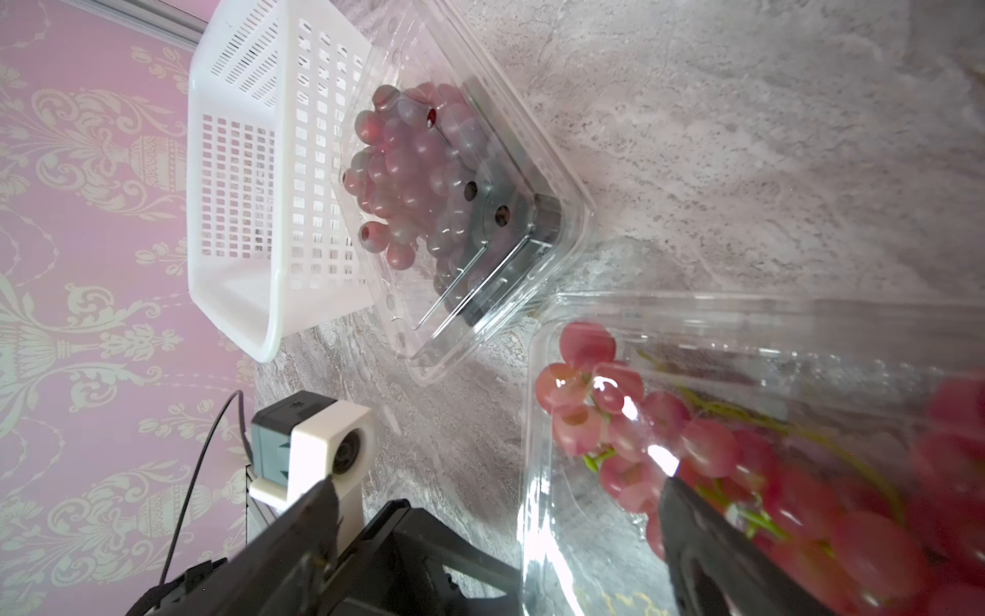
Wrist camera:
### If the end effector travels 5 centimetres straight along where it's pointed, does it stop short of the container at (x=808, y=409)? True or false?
False

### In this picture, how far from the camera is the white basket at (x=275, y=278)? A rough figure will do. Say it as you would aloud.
Twenty-two centimetres

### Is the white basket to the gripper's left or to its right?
Left

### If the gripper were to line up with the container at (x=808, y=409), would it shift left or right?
Right

